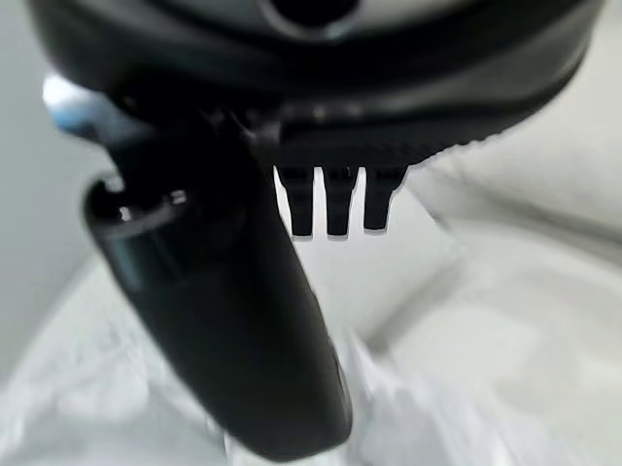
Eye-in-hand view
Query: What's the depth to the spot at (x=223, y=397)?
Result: 6 cm.
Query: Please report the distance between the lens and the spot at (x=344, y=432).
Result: 8 cm.
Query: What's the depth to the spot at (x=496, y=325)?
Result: 37 cm.
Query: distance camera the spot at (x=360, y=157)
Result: 7 cm.
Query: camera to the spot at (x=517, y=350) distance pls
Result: 33 cm.
